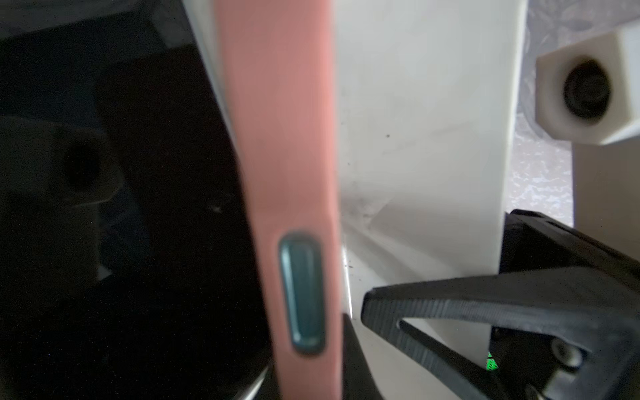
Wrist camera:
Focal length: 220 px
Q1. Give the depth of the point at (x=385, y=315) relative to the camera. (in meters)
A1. 0.09 meters.

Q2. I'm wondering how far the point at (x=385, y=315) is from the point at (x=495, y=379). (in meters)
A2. 0.05 meters.

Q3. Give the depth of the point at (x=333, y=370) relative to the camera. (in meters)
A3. 0.06 meters.

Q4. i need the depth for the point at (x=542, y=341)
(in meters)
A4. 0.08 meters.

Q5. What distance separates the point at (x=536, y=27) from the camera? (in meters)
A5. 0.30 meters.

